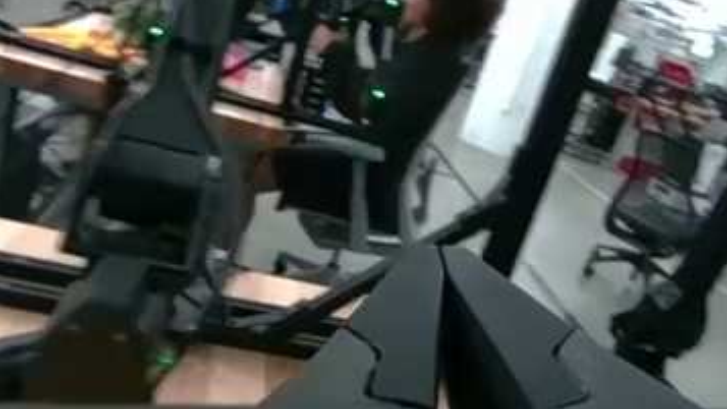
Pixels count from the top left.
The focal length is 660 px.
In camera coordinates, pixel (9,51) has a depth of 1.7m.
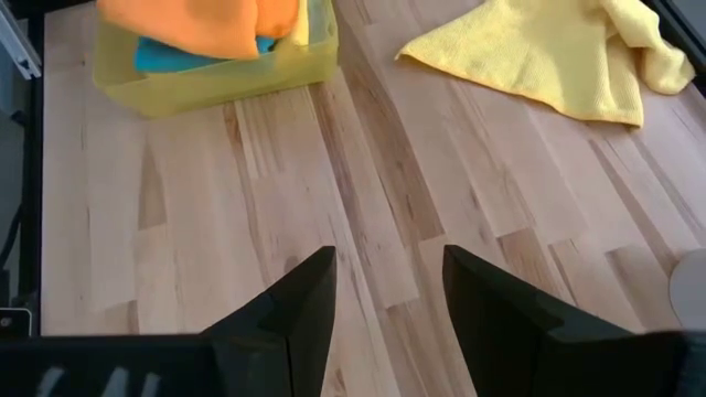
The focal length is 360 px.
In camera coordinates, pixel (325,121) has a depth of 0.4m.
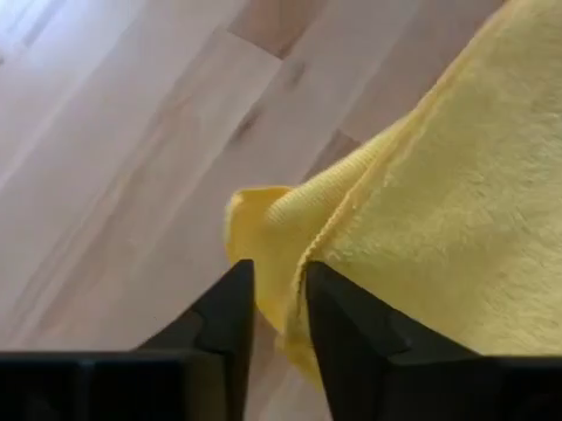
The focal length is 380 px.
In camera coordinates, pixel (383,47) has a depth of 0.2m.
